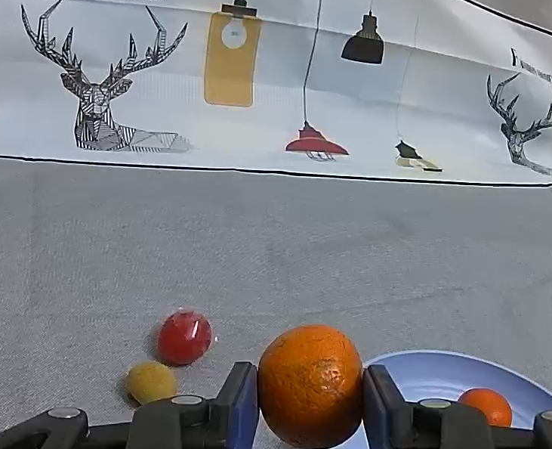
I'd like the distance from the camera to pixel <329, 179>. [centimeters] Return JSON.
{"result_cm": 60.2}
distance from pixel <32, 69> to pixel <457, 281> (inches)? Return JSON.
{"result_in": 18.8}
